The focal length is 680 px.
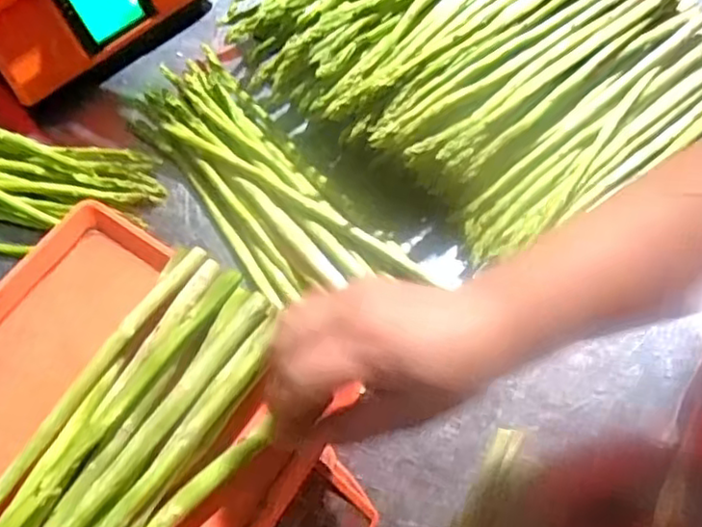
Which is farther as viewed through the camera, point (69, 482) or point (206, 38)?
point (206, 38)

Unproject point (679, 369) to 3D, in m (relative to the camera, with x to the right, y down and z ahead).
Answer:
(0.268, 0.085, 0.562)

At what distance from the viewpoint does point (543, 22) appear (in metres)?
0.595

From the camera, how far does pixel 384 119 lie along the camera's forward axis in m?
0.559

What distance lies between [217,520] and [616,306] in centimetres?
25.2

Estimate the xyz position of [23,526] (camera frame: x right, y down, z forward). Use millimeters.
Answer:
(-171, 136, 364)

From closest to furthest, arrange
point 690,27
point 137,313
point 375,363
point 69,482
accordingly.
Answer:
point 375,363 → point 69,482 → point 137,313 → point 690,27

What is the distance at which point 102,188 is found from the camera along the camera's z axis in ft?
1.983

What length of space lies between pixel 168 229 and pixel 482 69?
0.311m

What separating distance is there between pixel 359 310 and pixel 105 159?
15.11 inches

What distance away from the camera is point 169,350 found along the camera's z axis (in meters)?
0.404

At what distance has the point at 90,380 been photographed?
0.411m

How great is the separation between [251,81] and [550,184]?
295 millimetres

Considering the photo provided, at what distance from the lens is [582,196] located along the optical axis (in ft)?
2.023

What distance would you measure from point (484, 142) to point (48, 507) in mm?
410

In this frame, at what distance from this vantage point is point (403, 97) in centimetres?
56.5

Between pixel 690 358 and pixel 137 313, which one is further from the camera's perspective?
pixel 690 358

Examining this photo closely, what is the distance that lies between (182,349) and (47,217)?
26.0cm

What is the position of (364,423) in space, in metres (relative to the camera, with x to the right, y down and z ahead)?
(0.006, 0.075, 0.326)

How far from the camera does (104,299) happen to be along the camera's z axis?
17.89 inches

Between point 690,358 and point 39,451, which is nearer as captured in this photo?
point 39,451

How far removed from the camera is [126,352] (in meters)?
0.425

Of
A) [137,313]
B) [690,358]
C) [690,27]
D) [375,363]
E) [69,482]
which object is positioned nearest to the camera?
[375,363]
